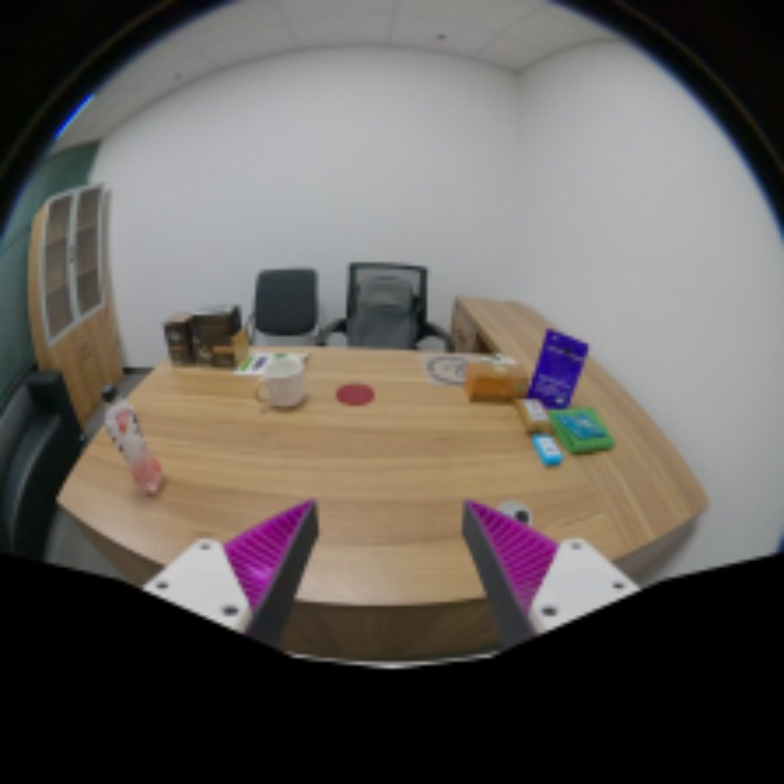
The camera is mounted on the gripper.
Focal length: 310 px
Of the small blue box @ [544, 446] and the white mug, the white mug is taller.
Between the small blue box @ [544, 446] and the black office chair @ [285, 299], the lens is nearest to the small blue box.
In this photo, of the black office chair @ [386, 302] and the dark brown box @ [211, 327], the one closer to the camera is the dark brown box.
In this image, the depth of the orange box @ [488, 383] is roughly 705mm.
